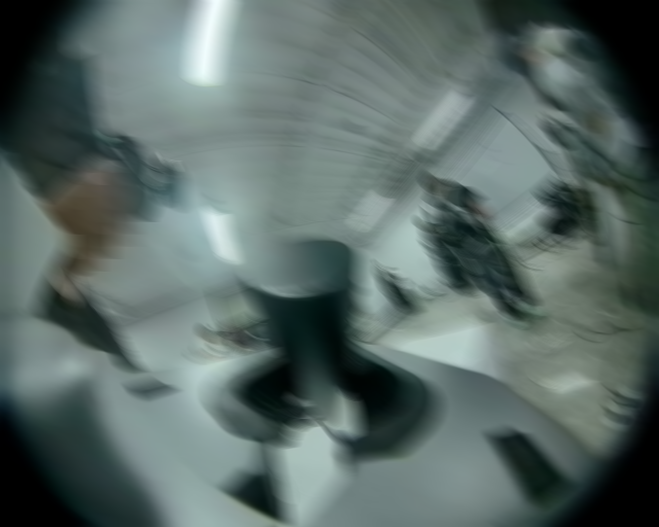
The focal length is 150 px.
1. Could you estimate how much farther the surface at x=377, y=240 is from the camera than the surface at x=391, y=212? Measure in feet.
3.2 feet
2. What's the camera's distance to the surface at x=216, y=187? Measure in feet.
4.8 feet
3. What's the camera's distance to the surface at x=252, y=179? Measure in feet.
5.4 feet
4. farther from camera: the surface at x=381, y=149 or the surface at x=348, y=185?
the surface at x=348, y=185
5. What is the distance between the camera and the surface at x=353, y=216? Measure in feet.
11.5 feet
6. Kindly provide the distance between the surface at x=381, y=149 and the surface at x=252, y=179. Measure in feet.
6.8 feet
